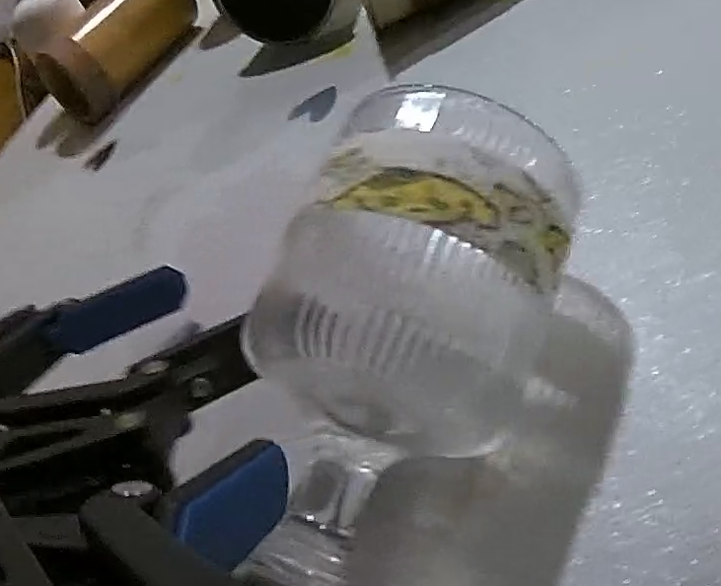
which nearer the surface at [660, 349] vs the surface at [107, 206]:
surface at [660, 349]
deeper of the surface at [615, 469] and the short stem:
surface at [615, 469]
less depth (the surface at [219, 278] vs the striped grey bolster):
no striped grey bolster in this image
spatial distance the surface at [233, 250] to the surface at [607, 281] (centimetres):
17.1
